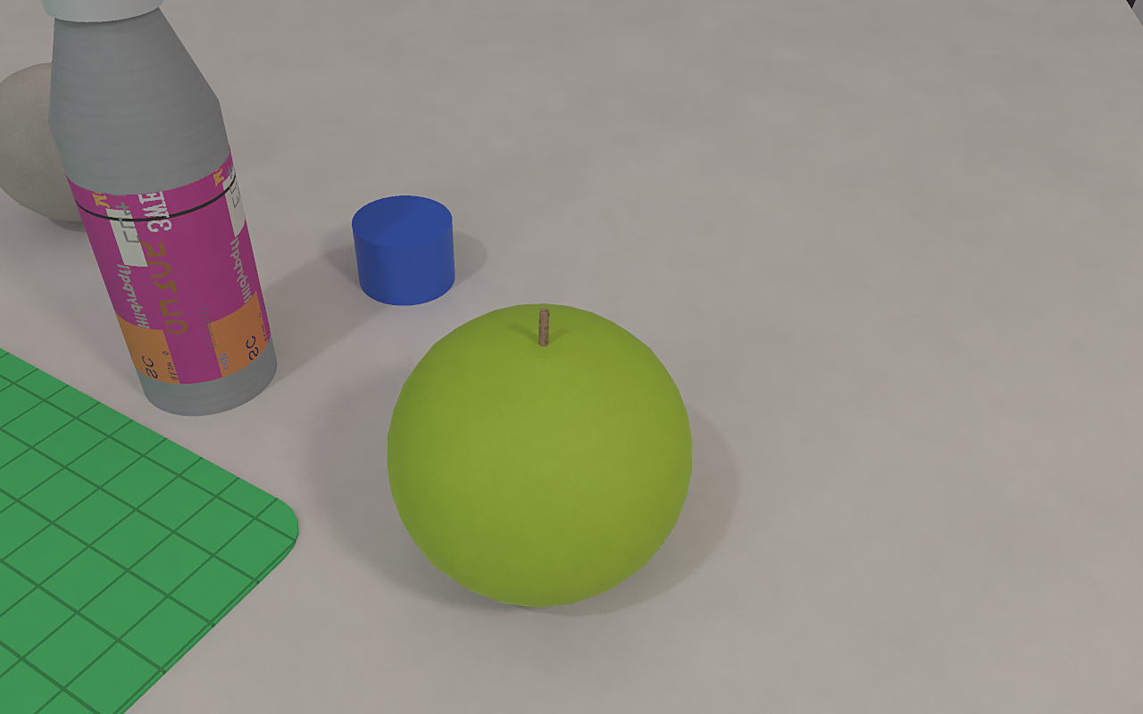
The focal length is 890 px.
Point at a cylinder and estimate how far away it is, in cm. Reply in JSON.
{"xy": [404, 250], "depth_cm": 34.4}
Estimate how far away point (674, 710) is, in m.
0.23
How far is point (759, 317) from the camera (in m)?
0.36
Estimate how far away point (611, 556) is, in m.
0.22
